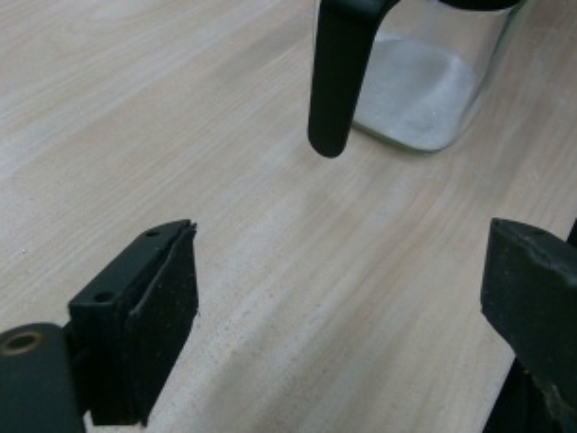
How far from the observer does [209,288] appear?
14.4cm

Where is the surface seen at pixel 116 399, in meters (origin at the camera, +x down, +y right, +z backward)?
(0.030, -0.028, -0.067)

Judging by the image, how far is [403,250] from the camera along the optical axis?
0.502ft

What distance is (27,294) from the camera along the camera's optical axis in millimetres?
142

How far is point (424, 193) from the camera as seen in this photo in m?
0.168

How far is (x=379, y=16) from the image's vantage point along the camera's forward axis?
0.112 metres

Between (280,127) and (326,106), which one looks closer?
(326,106)

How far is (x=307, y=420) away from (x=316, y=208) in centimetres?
7.7

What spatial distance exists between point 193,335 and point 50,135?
116 mm

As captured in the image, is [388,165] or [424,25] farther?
[388,165]

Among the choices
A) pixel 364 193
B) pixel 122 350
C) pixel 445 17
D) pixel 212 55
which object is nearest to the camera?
pixel 122 350

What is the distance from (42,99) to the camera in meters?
0.197

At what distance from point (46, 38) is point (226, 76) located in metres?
0.102

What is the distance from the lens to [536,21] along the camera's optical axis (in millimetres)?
244

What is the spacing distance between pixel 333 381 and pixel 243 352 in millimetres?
30

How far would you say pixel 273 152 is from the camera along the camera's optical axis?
0.180 metres

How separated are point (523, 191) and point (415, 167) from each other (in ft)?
0.152

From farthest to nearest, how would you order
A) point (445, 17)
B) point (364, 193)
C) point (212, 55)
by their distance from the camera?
point (212, 55)
point (364, 193)
point (445, 17)

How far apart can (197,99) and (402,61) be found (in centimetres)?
9.8

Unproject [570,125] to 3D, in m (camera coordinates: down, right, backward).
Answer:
(-0.044, 0.138, -0.192)

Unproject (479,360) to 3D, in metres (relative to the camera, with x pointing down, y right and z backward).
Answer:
(0.047, 0.062, -0.130)

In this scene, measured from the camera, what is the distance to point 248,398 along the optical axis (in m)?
0.124
